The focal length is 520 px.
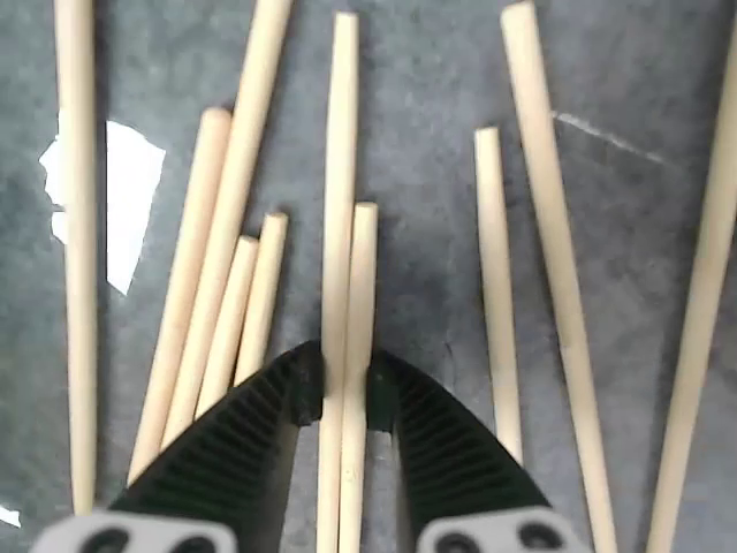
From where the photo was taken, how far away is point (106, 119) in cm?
9.5

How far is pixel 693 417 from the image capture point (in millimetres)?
119

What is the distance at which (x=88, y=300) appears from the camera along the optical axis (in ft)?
0.347

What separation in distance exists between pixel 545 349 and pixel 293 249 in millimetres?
59

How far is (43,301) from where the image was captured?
0.109 metres

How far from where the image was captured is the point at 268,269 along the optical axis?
10.1 cm

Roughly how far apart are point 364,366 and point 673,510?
3.44 inches

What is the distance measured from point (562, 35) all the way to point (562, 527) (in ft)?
0.259

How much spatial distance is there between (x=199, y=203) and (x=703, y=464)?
131mm

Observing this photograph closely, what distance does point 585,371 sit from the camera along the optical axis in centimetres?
11.4

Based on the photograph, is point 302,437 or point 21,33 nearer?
point 21,33

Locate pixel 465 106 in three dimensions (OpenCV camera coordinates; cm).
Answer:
(1.6, -3.1, 9.5)

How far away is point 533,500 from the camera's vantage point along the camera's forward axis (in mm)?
82

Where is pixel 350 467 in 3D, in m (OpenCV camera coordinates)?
(-0.007, 0.045, 0.122)

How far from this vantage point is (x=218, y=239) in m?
0.100

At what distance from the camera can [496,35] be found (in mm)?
90

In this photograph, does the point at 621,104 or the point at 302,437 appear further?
the point at 302,437

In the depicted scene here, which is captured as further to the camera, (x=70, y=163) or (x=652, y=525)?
(x=652, y=525)

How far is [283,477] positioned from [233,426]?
13 mm

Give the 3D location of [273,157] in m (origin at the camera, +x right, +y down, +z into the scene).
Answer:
(-0.020, -0.023, 0.098)

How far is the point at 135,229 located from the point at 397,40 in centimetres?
6.2
